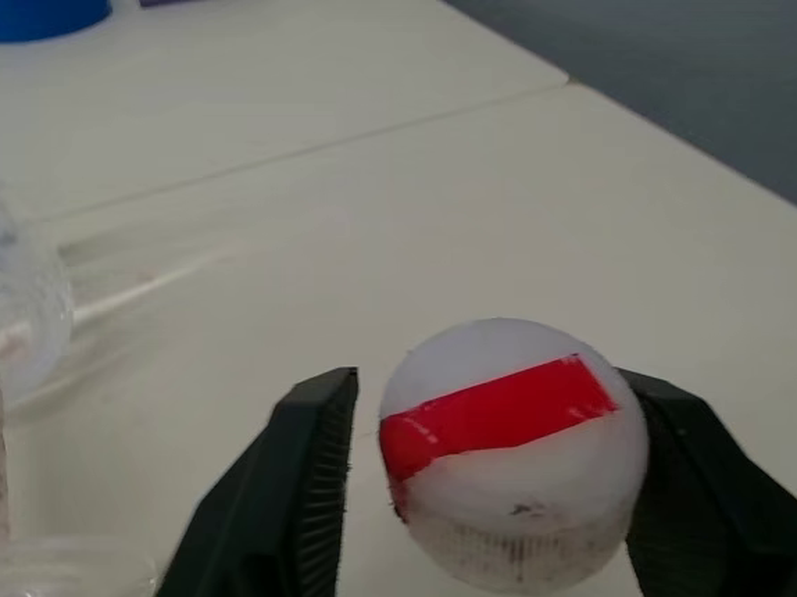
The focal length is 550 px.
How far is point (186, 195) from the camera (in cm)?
28.1
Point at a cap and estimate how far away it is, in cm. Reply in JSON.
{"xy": [514, 443], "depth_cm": 6.8}
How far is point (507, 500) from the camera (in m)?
0.07
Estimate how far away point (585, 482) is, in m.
0.07
